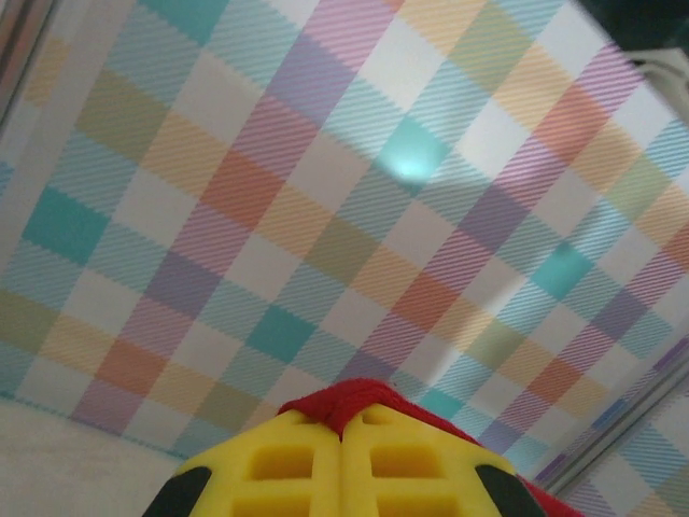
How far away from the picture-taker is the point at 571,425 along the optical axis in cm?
89.1

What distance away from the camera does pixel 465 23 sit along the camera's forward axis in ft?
1.799

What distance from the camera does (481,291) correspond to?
721 millimetres

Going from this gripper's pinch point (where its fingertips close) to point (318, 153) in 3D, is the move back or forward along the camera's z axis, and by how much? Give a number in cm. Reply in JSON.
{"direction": "forward", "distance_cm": 49.7}

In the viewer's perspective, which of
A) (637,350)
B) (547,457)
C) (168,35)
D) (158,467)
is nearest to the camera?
(168,35)

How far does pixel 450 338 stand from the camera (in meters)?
0.752

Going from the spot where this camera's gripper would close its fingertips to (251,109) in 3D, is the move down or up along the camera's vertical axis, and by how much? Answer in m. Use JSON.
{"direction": "up", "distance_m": 0.233}

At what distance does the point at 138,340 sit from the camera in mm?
665

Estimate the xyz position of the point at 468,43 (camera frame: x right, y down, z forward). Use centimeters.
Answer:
(17.4, -28.8, 55.9)

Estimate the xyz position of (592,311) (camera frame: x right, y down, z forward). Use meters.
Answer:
(0.470, 0.096, 0.774)

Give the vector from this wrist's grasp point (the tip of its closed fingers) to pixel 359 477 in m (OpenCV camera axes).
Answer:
(0.002, -0.004, -0.033)

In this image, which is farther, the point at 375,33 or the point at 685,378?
the point at 685,378

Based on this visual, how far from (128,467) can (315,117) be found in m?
0.616

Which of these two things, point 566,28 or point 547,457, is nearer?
point 566,28

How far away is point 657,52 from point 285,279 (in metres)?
3.090

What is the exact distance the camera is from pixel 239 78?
0.537 metres

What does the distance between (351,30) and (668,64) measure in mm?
3006

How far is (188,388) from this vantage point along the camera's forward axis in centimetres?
71.3

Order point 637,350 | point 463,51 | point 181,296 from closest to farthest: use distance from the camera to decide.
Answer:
1. point 463,51
2. point 181,296
3. point 637,350

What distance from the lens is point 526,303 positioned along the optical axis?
29.32 inches

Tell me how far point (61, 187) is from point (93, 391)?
33.9 centimetres

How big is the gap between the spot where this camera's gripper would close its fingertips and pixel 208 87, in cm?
53.9

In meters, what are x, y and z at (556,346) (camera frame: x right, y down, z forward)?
(0.412, 0.163, 0.795)

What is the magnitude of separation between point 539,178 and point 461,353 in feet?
1.089

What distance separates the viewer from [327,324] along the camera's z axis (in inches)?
27.70

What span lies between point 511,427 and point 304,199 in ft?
2.114

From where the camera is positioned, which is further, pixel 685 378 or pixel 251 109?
pixel 685 378
